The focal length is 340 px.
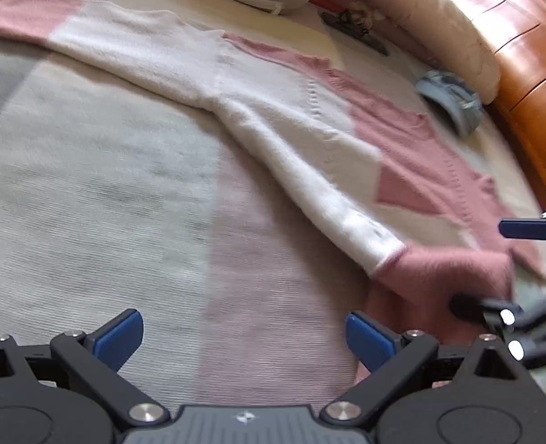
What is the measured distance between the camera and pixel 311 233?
0.247m

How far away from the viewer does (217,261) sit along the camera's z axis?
7.87 inches

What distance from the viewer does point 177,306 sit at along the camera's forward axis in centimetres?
17.4

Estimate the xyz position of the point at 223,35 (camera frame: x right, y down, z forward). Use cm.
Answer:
(-5.3, -21.9, 34.6)

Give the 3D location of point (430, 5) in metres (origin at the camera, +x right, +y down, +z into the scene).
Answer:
(0.433, -0.578, 0.687)

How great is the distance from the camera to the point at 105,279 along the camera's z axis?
0.161 m

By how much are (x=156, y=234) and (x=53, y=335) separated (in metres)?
0.085

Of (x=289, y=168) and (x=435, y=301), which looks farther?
(x=289, y=168)

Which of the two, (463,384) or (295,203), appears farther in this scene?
(295,203)

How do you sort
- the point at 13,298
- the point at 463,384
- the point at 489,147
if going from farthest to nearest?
the point at 489,147 > the point at 13,298 > the point at 463,384

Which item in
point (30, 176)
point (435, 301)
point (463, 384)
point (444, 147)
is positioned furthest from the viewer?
point (444, 147)

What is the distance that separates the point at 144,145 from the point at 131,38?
147 mm

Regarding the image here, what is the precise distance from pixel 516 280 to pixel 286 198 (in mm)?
396

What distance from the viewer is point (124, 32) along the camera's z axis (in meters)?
0.274

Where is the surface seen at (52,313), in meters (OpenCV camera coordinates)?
(-0.110, 0.046, 0.137)

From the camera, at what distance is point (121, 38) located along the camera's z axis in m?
0.268

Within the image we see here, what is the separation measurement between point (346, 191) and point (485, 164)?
510mm

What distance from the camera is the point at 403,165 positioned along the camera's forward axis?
0.373 metres

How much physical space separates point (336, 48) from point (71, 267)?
0.528m

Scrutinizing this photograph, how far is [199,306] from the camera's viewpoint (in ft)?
0.590

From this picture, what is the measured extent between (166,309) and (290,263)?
0.295ft

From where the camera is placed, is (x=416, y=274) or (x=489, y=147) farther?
(x=489, y=147)

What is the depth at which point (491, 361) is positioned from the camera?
79 millimetres
